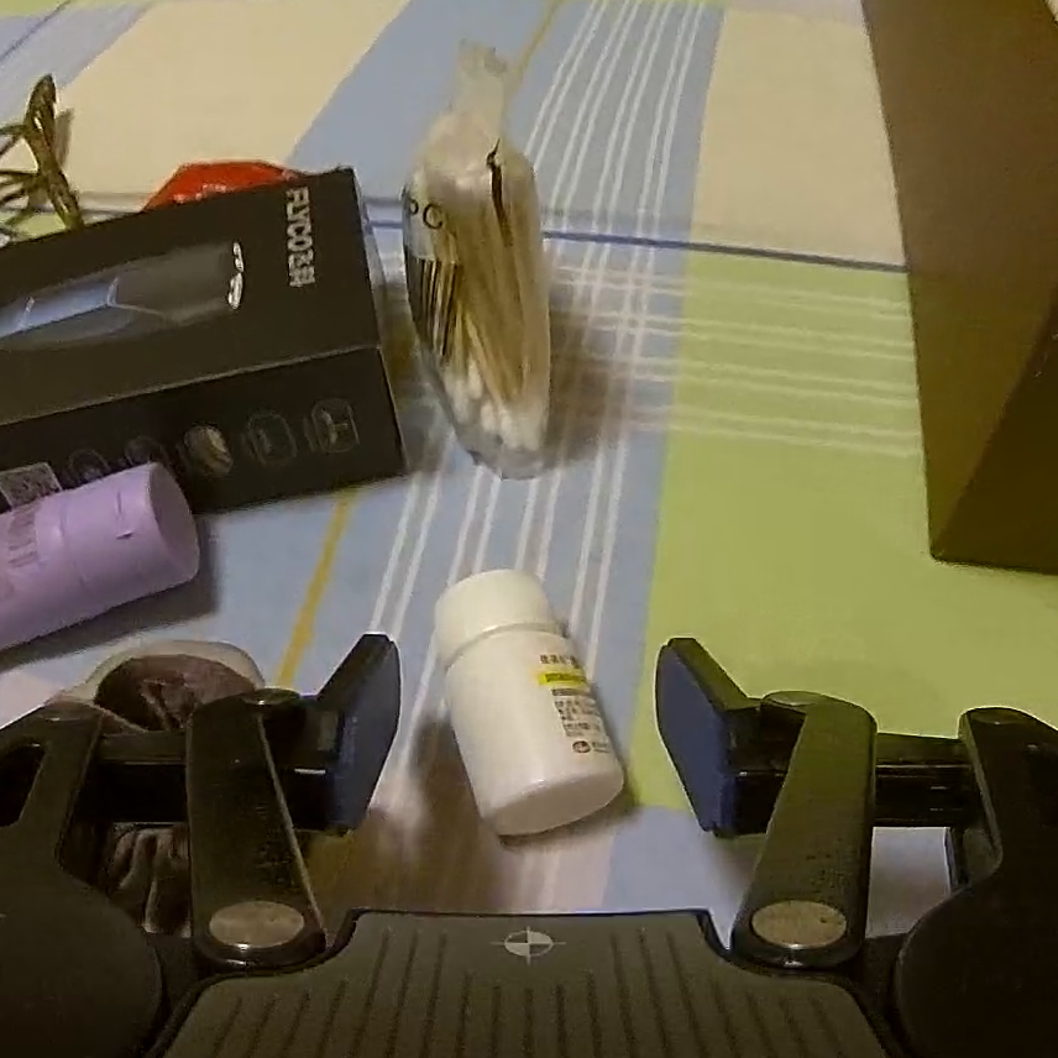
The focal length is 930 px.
**If this photo were printed and then turned round through a full circle, which side would the purple tube be on, right or left?**
left

**To move the small white bottle seen at (525,716) onto the spot of the purple tube by the shortest path, which way does it go in the image, left or right?**
left

**Should a planner that only sees the right half of the picture be able to grasp the black box seen at (209,336)?**
no

